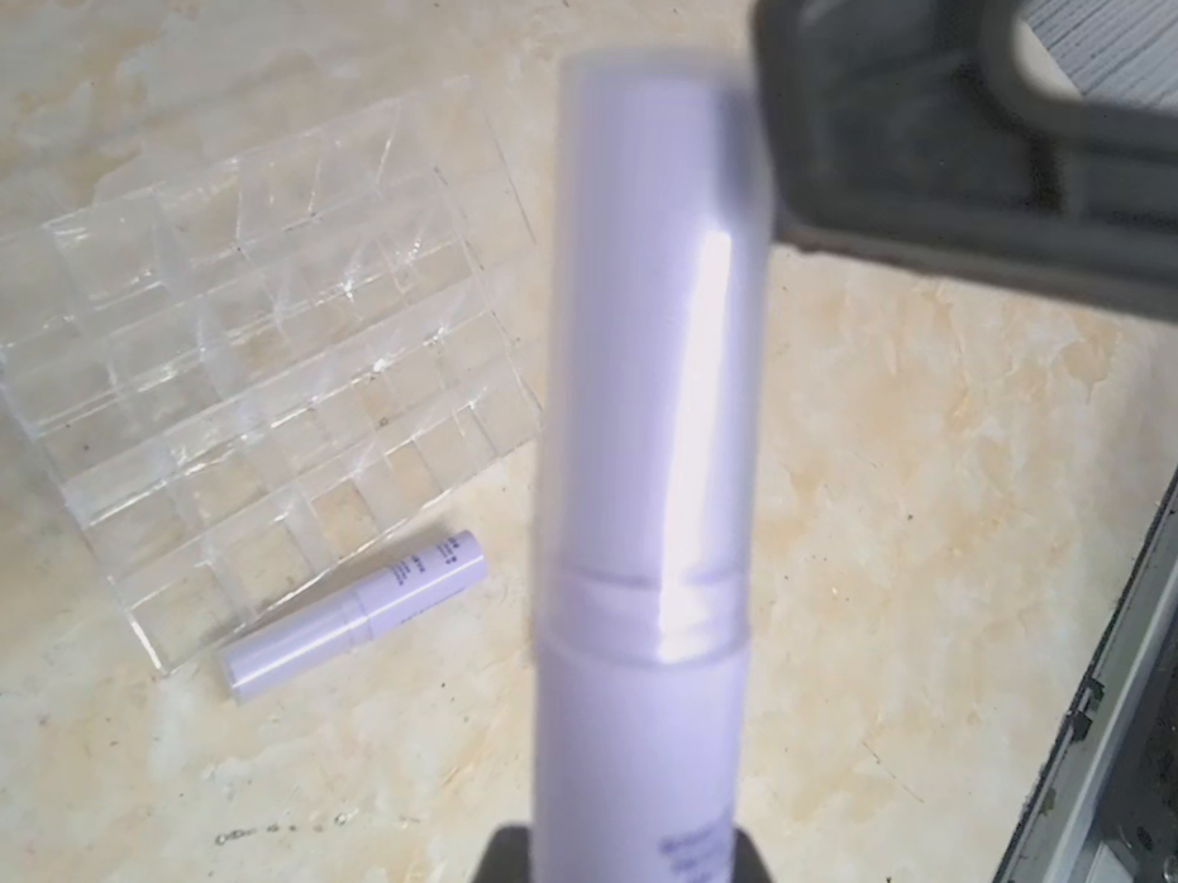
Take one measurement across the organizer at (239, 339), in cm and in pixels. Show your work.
Real size: about 12.8 cm
Edges: (197, 175), (397, 530)
Size in pixels = sqrt((397 - 197)^2 + (530 - 175)^2) = 407 px
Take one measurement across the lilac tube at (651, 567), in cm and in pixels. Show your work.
Real size: about 1.4 cm
Edges: (536, 561), (747, 572)
Size in pixels = sqrt((747 - 536)^2 + (572 - 561)^2) = 211 px
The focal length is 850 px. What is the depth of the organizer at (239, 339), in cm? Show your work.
Distance = focal length * real size / size in pixels = 850 * 12.8 / 407 = 26.7 cm
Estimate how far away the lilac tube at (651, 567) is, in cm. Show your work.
Distance = focal length * real size / size in pixels = 850 * 1.4 / 211 = 5.6 cm
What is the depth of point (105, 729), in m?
0.226
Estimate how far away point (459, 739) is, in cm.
26.4
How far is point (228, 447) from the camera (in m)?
0.260
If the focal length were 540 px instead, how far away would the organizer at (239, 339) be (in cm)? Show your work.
Distance = focal length * real size / size in pixels = 540 * 12.8 / 407 = 17.0 cm
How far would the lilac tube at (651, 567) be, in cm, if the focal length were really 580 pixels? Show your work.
Distance = focal length * real size / size in pixels = 580 * 1.4 / 211 = 3.8 cm
